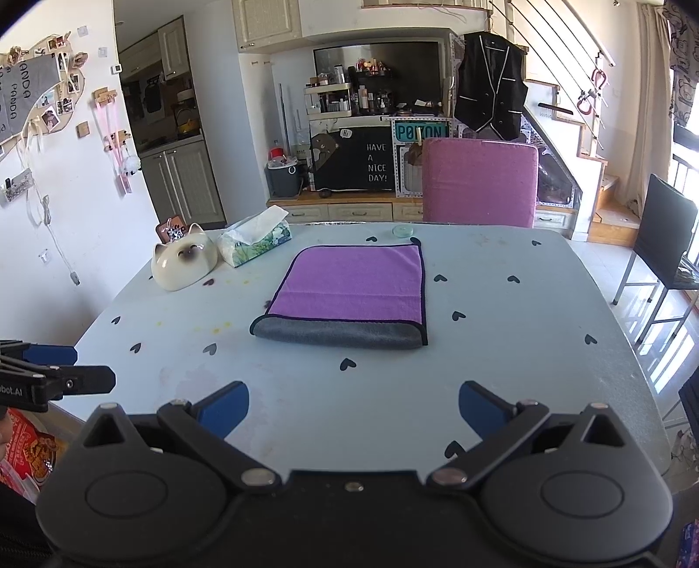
What's the as-the-crow-flies distance from point x=152, y=281 to point x=586, y=427? In millimetres, please. Tell me briefly.
~930 millimetres
Report the depth value at point x=586, y=427. In millimetres, please. Tell me briefly.
The camera is 66 millimetres from point x=586, y=427.
Depth estimate for point x=375, y=396, please. In millimetres, please. Tell me briefly.
Around 449 millimetres.
the depth at point x=340, y=521? In millimetres, please. Tell me briefly.
46 millimetres, roughly.
What's the camera depth reading for point x=440, y=128? In millimetres, please. Tell me briefly.
The camera is 1888 millimetres from point x=440, y=128.
camera to point x=349, y=133 distance pls
In millimetres, please. Tell me briefly.
Estimated at 2080 millimetres.
Which is at a greater distance from the camera, point x=437, y=288 or point x=152, y=281? Tell me briefly.
Point x=152, y=281 lies farther out.
How much is the distance from point x=437, y=288 to point x=375, y=396? In millimetres, please. Tell me briefly.
roughly 270 millimetres
